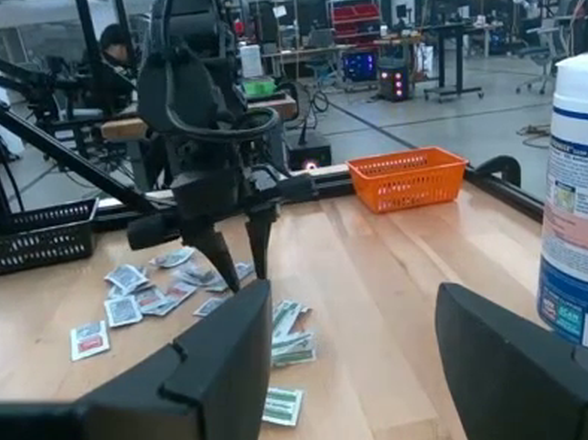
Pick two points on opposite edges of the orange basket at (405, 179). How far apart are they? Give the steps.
Real span ≈ 15.4 cm
Edges: (356, 188), (463, 170)
Span in the image = √((463 − 356)² + (188 − 170)²) = 109 px
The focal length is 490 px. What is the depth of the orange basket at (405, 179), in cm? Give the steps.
Depth = focal length × real span ÷ span in the image = 490 × 15.4 ÷ 109 = 69.2 cm
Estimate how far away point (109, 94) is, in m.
2.242
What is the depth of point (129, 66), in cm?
235.7
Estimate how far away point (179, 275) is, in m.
0.568
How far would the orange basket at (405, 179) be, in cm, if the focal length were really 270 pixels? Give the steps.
Depth = focal length × real span ÷ span in the image = 270 × 15.4 ÷ 109 = 38.1 cm
